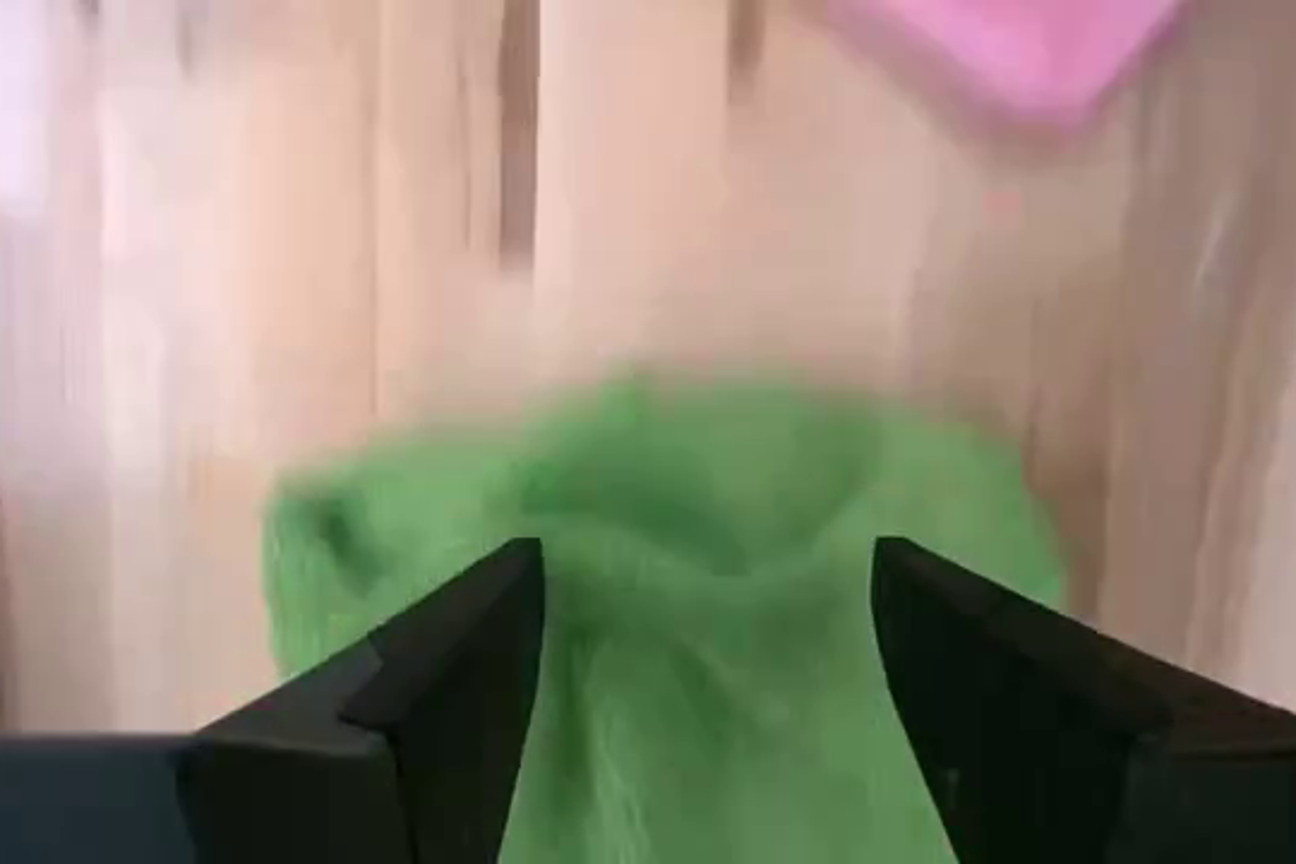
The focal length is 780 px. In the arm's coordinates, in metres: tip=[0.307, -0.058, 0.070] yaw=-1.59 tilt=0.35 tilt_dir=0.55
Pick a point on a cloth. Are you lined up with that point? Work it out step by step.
Cloth: at (685, 553)
Going straight down, the gripper lands at: (749, 503)
Gap right in the picture ~ -0.016 m
Gap up in the picture ~ -0.012 m
Picture right, in the arm's axes = (cos(yaw), sin(yaw)) = (cos(-1.59), sin(-1.59)) = (-0.019, -1.000)
Picture up, in the arm's axes = (-sin(yaw), cos(yaw)) = (1.000, -0.019)
Move = gap right * picture right + gap up * picture up = -0.016 * (-0.019, -1.000) + (-0.012) * (1.000, -0.019) = (-0.012, 0.016) m
Target = tip + move = (0.307, -0.058) + (-0.012, 0.016) = (0.295, -0.042) m
Distance to move = sqrt((-0.012)**2 + 0.016**2) = 0.02000 m
Lined up (within 0.02 m)? 0.02000 >= 0.02, so no
